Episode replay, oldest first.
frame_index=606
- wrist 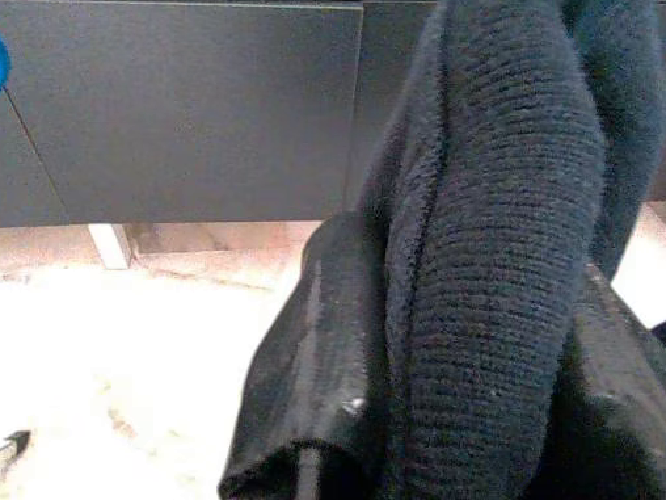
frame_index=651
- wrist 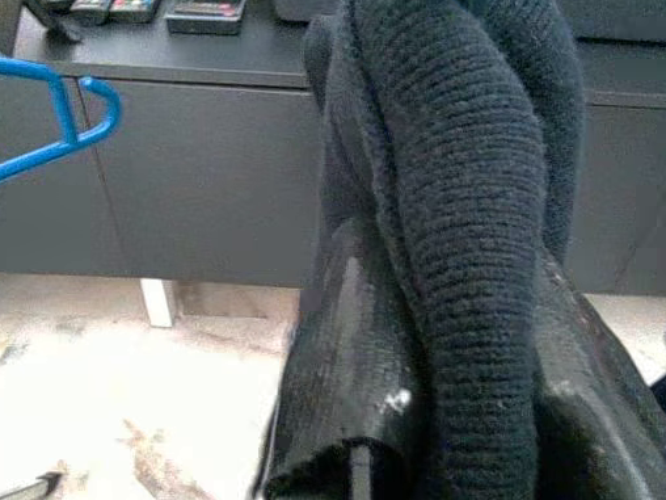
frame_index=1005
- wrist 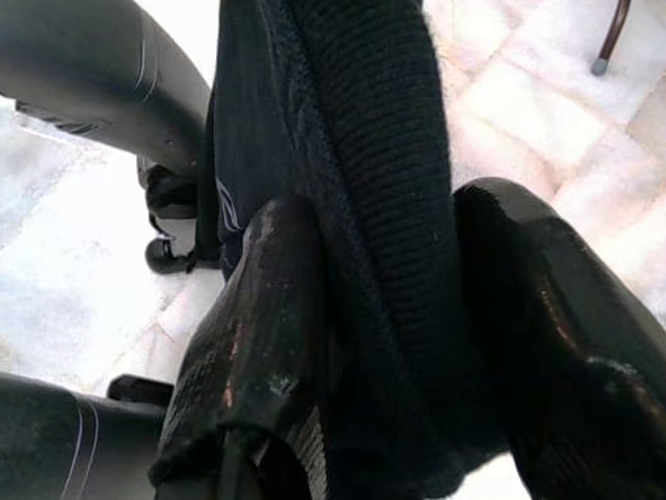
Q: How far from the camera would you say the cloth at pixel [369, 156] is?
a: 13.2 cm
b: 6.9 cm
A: b
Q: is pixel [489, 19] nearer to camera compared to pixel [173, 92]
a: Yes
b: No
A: b
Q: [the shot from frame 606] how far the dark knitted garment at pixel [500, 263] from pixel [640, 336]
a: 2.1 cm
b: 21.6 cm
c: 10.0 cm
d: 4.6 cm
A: a
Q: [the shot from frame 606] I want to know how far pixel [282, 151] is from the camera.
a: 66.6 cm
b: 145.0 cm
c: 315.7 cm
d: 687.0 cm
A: a
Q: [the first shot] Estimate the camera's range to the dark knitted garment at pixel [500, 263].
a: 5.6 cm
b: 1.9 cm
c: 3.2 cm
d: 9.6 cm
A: a
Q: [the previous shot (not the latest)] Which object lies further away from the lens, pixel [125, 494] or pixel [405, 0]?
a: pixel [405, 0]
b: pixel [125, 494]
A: b
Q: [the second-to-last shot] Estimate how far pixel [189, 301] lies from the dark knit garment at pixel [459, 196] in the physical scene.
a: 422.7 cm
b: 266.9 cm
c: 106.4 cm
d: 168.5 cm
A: c
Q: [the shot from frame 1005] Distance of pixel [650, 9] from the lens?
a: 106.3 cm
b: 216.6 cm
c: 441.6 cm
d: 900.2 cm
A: a
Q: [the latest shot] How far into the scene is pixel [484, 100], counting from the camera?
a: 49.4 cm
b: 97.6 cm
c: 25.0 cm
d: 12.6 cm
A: b
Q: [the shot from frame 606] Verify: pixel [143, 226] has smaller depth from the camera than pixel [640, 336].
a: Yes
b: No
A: b
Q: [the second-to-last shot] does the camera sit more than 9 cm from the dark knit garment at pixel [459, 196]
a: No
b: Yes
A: a
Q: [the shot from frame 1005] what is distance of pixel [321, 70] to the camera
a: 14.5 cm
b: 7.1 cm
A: b
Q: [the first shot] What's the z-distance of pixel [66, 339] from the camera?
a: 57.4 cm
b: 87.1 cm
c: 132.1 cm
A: b
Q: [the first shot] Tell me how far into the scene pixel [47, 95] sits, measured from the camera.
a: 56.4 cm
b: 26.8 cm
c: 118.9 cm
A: a
